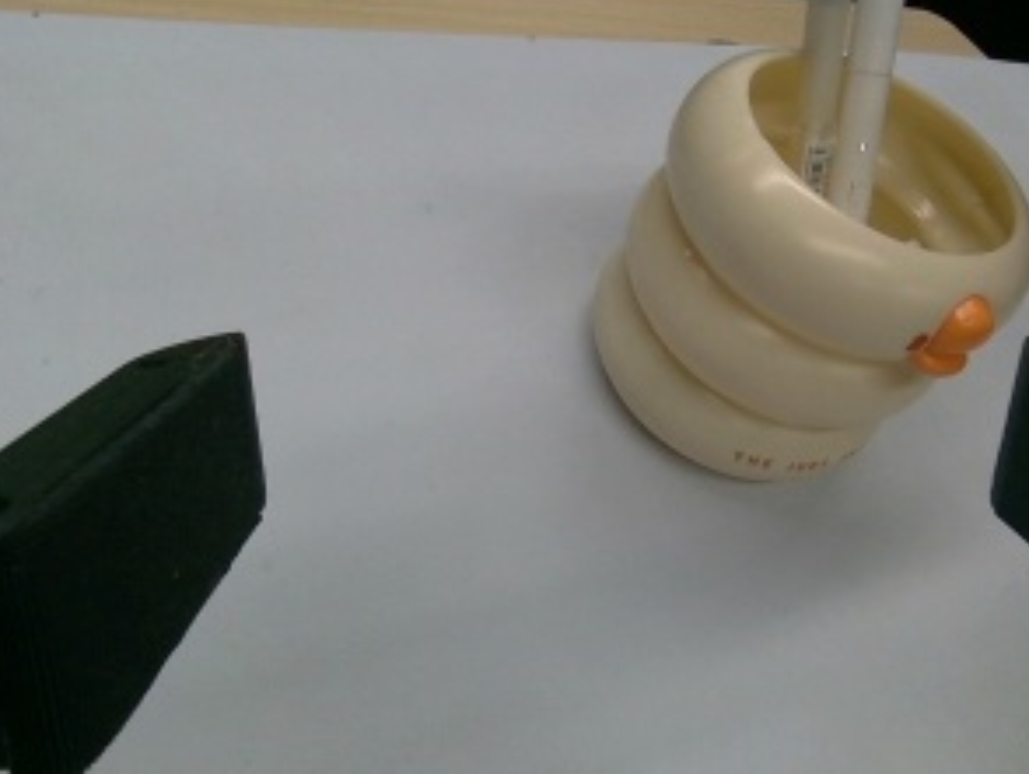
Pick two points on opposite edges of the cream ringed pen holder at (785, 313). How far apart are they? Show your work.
Physical span ≈ 12.7 cm
Opposite edges: (717, 471), (909, 86)
Span in the image = √((909 - 717)² + (471 - 86)²) = 430 px
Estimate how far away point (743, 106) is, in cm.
18.8
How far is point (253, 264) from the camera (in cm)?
23.8
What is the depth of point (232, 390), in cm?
8.3
